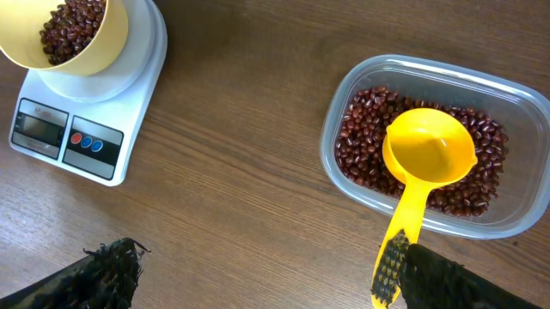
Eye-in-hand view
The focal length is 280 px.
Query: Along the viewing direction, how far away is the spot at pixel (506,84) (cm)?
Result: The spot at pixel (506,84) appears at a camera distance of 20 cm.
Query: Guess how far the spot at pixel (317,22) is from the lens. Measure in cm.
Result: The distance from the camera to the spot at pixel (317,22) is 31 cm.
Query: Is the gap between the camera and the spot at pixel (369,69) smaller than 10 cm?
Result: no
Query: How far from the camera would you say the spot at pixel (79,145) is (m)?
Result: The spot at pixel (79,145) sits 0.31 m from the camera.
